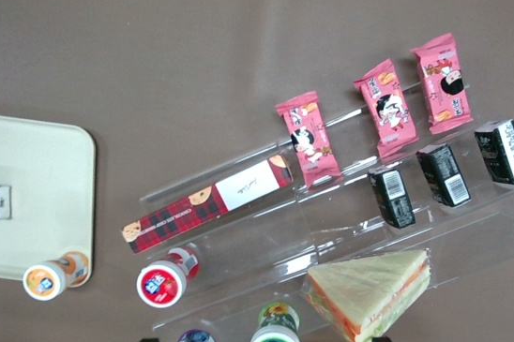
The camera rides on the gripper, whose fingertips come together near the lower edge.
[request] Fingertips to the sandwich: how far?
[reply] The fingertips are 227 mm from the sandwich.
